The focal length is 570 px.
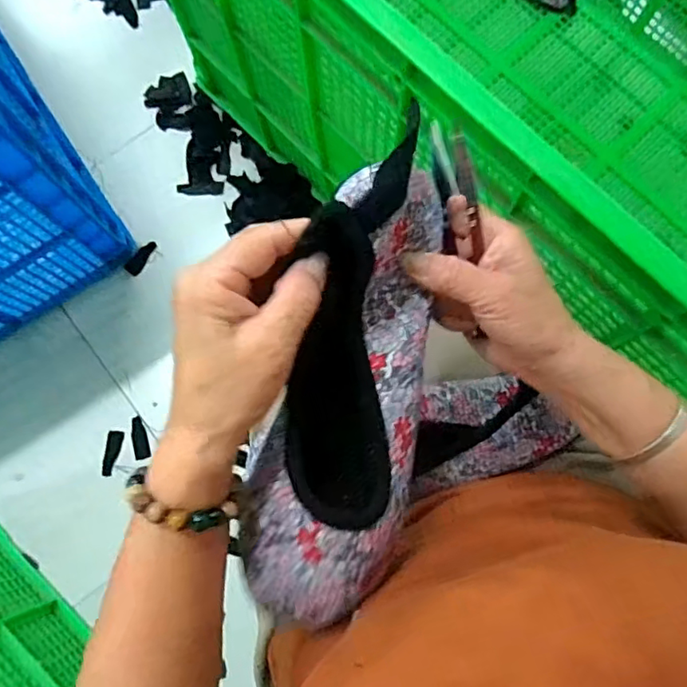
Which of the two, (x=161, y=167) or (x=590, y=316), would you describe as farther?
(x=161, y=167)

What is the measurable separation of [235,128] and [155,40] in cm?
25.4

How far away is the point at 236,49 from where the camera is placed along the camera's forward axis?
791 mm

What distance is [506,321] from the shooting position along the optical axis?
0.307 metres

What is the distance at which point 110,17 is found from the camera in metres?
1.133

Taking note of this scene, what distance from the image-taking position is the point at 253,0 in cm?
65.5

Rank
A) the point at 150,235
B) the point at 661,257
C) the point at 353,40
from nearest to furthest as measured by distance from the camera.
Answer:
1. the point at 661,257
2. the point at 353,40
3. the point at 150,235

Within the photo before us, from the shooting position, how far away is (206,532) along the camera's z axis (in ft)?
0.909

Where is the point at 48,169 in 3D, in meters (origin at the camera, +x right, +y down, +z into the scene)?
(-0.373, -0.219, 0.744)

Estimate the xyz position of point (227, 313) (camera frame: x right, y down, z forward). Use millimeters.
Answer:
(-51, -13, 255)

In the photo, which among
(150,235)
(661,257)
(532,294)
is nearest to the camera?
(532,294)

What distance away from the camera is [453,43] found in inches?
42.79

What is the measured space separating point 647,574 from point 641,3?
114.1cm

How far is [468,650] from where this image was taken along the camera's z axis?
0.246 meters

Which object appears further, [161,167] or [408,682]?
[161,167]

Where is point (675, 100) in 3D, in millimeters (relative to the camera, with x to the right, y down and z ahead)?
(618, -451, 1061)

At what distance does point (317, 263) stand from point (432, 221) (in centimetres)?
7.6

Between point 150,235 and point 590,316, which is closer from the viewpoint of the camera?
point 590,316

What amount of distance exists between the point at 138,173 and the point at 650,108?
0.945 metres

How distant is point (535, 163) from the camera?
17.58 inches

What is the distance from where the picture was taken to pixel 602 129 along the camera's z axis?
1038 millimetres

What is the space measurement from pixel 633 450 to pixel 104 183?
0.987 m

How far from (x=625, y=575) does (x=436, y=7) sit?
1.151 m
